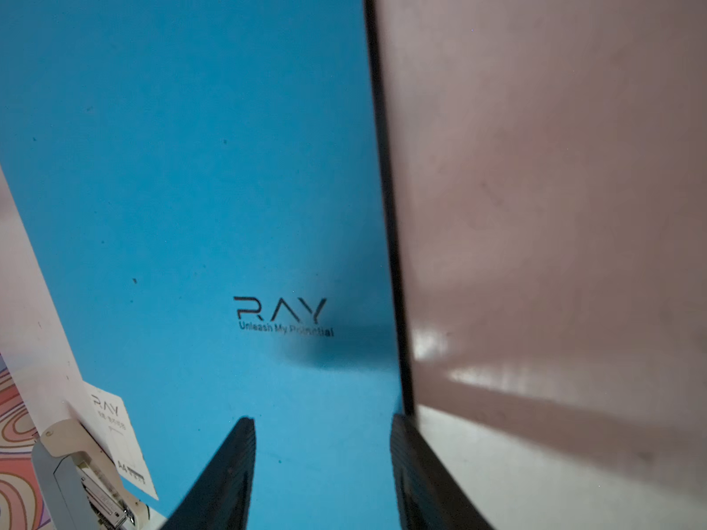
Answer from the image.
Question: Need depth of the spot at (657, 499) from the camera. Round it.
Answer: Estimated at 9 centimetres.

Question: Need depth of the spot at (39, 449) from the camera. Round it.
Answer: Estimated at 29 centimetres.

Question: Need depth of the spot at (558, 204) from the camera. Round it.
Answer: Estimated at 7 centimetres.

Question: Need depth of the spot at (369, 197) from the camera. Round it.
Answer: Estimated at 9 centimetres.

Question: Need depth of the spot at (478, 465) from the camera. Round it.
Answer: Estimated at 10 centimetres.

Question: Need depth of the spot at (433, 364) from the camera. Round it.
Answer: Estimated at 10 centimetres.

